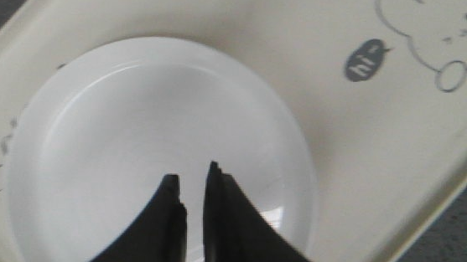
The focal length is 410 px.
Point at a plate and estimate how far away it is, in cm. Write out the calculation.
Position in the image: (139, 120)
Opposite edges: (8, 150), (315, 187)
Apparent size = √((315 − 8)² + (187 − 150)²) = 309 px
Real size ≈ 18.2 cm
Depth = focal length × real size / apparent size = 410 × 18.2 / 309 = 24.1 cm
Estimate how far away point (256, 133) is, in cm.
25.1
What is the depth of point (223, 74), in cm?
24.8
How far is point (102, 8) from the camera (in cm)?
27.1
